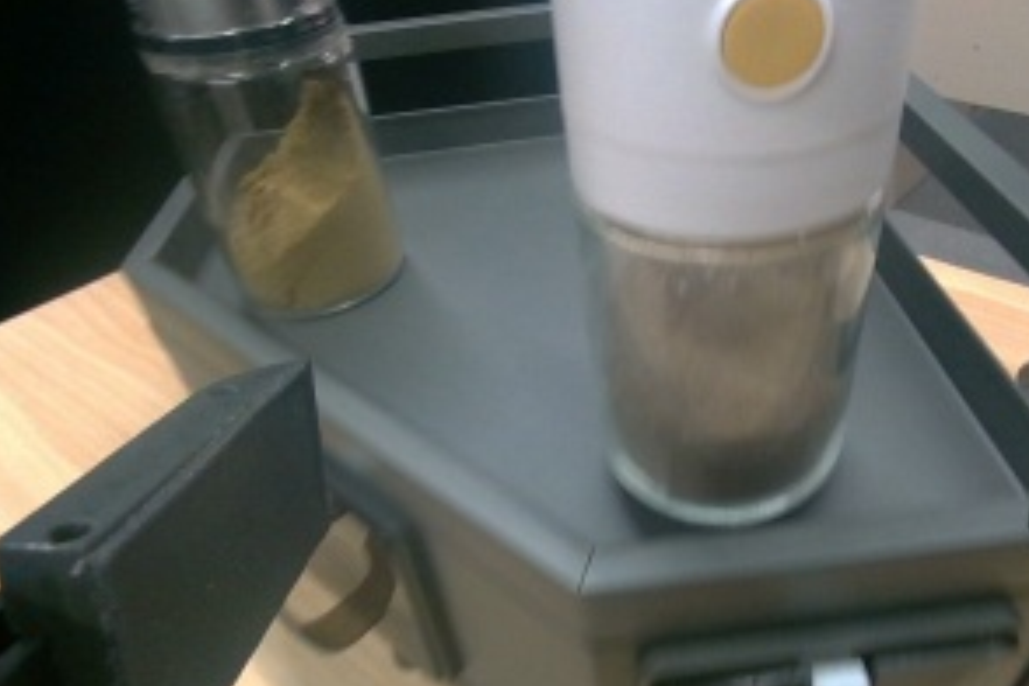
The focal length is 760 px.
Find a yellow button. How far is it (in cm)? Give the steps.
Position in the image: (775, 29)
Edges: (722, 36), (824, 36)
Span in pixels = 824 - 722 = 102 px
Physical span ≈ 1.4 cm
Depth = focal length × physical span / span in pixels = 760 × 1.4 / 102 = 10.4 cm
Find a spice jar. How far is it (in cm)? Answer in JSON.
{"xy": [239, 26], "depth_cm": 19.3}
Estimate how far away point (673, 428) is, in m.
0.149
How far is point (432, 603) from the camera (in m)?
0.207
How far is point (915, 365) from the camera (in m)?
0.204
